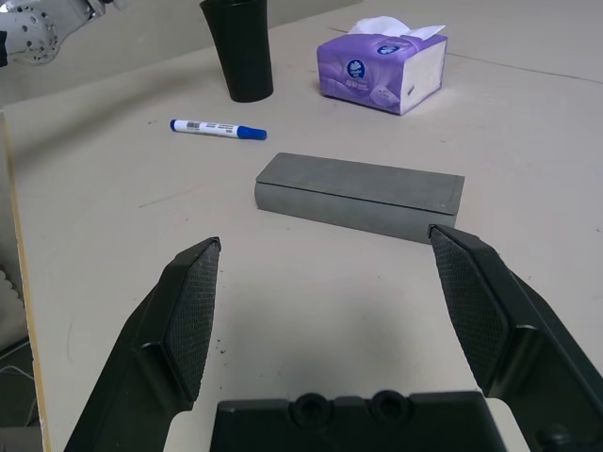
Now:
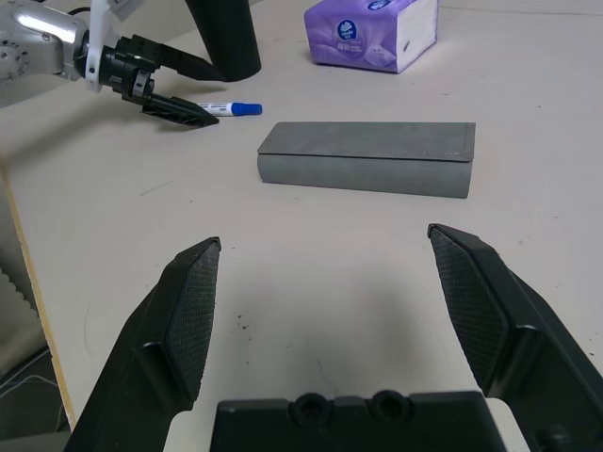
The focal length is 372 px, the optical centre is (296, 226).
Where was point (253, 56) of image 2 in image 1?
[266, 80]
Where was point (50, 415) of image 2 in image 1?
[22, 409]
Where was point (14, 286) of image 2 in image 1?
[4, 274]
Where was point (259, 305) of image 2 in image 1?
[239, 332]
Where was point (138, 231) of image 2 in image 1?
[132, 243]
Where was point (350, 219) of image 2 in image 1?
[336, 256]
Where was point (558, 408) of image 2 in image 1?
on the gripper
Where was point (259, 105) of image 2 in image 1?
[264, 131]
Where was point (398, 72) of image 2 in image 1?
[400, 114]
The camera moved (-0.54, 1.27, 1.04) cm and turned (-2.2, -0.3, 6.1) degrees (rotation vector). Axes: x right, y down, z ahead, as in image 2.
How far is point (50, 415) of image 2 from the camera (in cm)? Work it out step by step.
Match in image 1: (22, 409)
Lens distortion: small
Corrected for the turn = (22, 409) rotated by (2.2, 0.3, -6.1) degrees = (50, 418)
Shift in y = 418 - 415 = 3 px, too small to triangulate
Depth by eye ≈ 100.2 cm
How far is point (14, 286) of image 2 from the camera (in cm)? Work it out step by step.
Match in image 1: (4, 274)
Lens distortion: small
Corrected for the turn = (4, 274) rotated by (2.2, 0.3, -6.1) degrees = (15, 290)
Shift in y = 290 - 286 = 4 px, too small to triangulate
Depth by eye ≈ 108.5 cm
